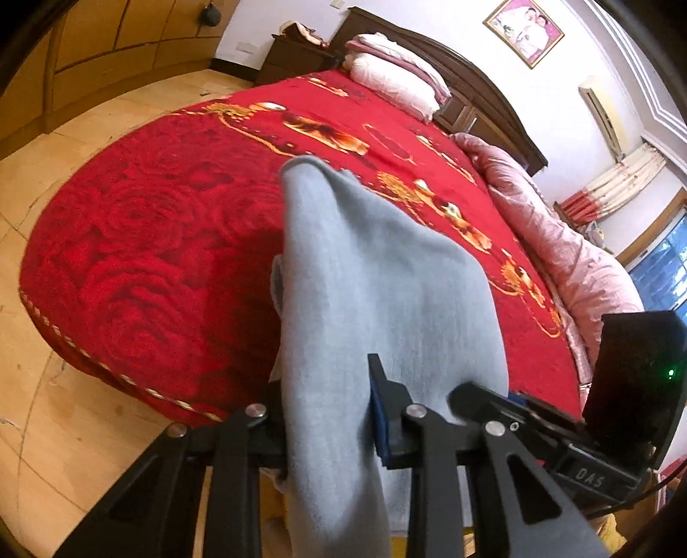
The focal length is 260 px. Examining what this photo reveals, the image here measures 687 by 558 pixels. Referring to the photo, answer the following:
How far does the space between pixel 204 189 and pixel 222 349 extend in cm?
13.6

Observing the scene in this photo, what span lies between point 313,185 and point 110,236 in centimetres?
14.3

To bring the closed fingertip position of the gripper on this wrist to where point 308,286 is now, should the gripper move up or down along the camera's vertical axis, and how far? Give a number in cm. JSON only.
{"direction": "up", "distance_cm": 3.7}

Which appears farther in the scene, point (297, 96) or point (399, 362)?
point (297, 96)

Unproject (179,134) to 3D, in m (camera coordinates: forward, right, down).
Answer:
(0.218, -0.171, -0.177)

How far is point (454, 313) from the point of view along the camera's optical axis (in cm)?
13.4

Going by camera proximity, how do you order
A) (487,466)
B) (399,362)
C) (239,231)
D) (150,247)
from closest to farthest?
(487,466)
(399,362)
(150,247)
(239,231)

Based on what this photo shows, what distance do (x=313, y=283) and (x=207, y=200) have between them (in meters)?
0.148

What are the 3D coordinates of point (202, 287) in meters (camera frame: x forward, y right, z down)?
(0.150, -0.080, -0.003)

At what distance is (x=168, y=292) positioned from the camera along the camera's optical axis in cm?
13.6

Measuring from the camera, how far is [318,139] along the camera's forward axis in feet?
1.115

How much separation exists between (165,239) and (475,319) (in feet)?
0.666

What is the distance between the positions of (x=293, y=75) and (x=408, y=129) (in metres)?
1.108

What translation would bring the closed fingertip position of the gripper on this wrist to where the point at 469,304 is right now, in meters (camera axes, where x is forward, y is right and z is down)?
(0.009, 0.081, -0.028)

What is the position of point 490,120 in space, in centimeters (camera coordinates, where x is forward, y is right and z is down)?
(150.8, 129.0, -140.4)

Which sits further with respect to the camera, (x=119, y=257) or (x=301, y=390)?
(x=119, y=257)

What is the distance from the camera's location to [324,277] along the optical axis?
0.095m

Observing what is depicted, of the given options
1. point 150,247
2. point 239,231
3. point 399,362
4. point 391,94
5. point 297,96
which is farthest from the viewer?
point 391,94

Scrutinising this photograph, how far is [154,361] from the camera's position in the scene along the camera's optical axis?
0.379 ft

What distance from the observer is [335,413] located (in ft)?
0.247

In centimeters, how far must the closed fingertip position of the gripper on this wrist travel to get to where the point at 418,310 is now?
5.2

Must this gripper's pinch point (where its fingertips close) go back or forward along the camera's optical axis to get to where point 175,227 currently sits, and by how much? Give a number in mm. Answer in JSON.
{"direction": "forward", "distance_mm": 28}

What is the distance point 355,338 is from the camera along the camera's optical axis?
9.4 centimetres

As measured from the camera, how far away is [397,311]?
0.414 ft

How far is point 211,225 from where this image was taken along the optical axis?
0.174 meters

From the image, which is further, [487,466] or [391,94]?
[391,94]

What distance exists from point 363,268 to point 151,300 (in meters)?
0.122
